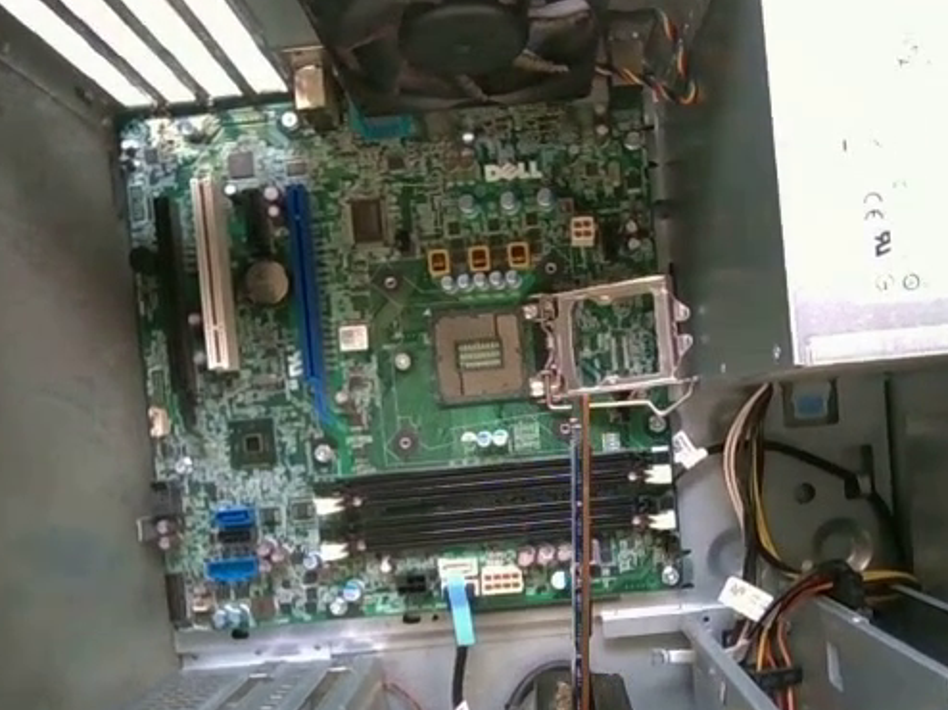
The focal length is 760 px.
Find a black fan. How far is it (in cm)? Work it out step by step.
Pixel: (413, 52)
Edges: (331, 54), (595, 54)
Span in the image = 595 - 331 = 264 px
Actual span ~ 9.2 cm
Distance from the camera = focal length * actual span / span in the image = 760 * 9.2 / 264 = 26.5 cm
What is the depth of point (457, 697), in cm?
35.1
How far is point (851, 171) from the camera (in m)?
0.212
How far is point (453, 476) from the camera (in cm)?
35.2
